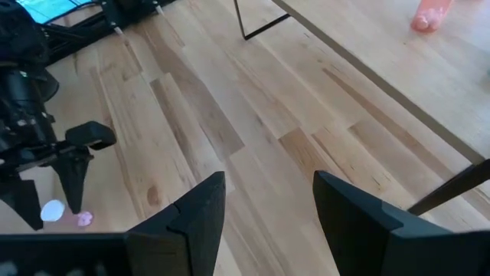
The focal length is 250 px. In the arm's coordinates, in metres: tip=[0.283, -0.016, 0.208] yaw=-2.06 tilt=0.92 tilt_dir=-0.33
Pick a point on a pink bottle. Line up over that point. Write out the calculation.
Pink bottle: pixel (432, 14)
Where the gripper would land: (298, 248)
Offset right in the image ≈ 0.142 m
Offset up in the image ≈ 0.165 m
Image right, in the arm's axes = (cos(yaw), sin(yaw)) = (cos(-2.06), sin(-2.06)) = (-0.470, -0.883)
Image up, in the arm's axes = (-sin(yaw), cos(yaw)) = (0.883, -0.470)
Move = offset right × image right + offset up × image up = 0.142 × (-0.470, -0.883) + 0.165 × (0.883, -0.470) = (0.079, -0.203) m
New position = tip + move = (0.283, -0.016) + (0.079, -0.203) = (0.362, -0.219) m
Length of the move = √(0.079² + (-0.203)²) = 0.218 m
Already lined up (within 0.02 m)? 0.218 ≥ 0.02, so no
